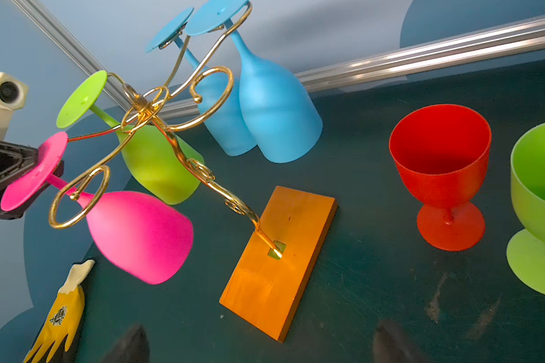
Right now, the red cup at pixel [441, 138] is 0.324 m from the gripper tips.
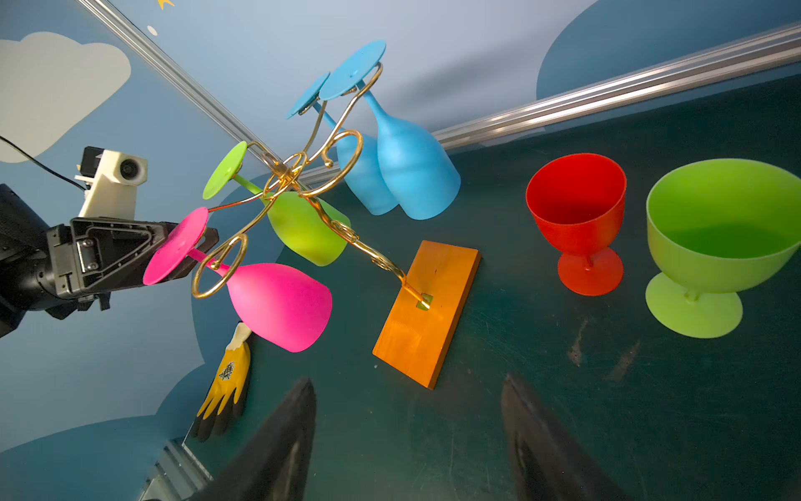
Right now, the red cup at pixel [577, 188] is 0.311 m from the gripper tips.
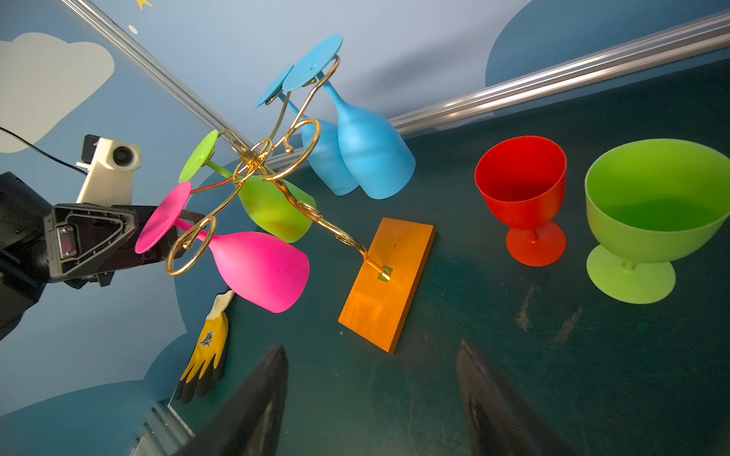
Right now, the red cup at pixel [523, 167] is 0.305 m from the gripper tips.
